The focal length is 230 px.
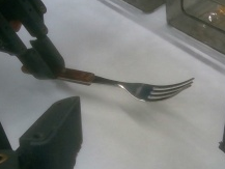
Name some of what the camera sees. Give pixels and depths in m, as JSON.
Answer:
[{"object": "table", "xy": [149, 146], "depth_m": 0.203}]

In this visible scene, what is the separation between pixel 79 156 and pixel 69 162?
0.137 meters

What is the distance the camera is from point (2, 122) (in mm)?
262

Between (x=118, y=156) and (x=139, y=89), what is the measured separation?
66 millimetres

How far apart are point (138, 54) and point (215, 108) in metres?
0.118

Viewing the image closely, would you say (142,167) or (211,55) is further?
(211,55)

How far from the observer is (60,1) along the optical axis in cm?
42.4

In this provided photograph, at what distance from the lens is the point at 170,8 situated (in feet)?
0.950

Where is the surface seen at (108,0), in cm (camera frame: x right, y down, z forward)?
(-0.6, -14.3, 39.3)

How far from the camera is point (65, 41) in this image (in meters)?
0.339

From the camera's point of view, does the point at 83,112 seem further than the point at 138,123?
Yes

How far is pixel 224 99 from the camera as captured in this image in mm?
217

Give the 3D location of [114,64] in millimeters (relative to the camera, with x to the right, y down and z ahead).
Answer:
(3, -24, 285)

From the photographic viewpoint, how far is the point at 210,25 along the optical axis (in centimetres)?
24.8

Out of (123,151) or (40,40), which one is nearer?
(123,151)

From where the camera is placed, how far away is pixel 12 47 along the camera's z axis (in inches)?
8.72

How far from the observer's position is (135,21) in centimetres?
33.8

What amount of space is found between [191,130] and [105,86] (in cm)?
11.0
